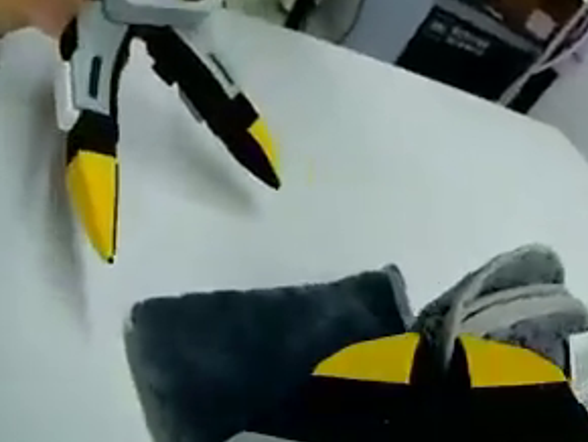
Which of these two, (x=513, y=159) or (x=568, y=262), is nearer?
(x=568, y=262)

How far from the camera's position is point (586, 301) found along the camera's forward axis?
0.426 metres

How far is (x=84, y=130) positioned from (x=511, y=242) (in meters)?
0.439

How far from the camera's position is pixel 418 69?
2.116m

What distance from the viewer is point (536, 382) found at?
7.8cm

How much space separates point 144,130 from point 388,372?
286 millimetres

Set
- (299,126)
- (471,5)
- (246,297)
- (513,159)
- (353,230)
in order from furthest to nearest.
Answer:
(471,5)
(513,159)
(299,126)
(353,230)
(246,297)

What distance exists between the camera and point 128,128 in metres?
0.312

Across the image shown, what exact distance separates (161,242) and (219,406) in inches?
4.22

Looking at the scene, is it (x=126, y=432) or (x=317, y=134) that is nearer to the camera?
(x=126, y=432)

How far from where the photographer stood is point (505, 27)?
195.3 cm

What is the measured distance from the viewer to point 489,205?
18.93 inches

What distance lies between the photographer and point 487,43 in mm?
2043

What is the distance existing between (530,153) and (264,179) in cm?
59.2

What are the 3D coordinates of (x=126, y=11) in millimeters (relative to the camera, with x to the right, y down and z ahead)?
(-99, -104, 202)

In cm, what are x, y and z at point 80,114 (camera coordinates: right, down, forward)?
(-11.0, -4.5, 19.0)

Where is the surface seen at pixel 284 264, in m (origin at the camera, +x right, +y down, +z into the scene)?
(-0.007, 0.030, 0.299)

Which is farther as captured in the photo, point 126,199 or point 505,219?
point 505,219

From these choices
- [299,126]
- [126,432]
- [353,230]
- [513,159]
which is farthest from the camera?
[513,159]

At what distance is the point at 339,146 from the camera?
424mm

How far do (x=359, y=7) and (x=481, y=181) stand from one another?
2091mm

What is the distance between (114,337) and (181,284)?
0.057 metres

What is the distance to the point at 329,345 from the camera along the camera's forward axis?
0.841 ft
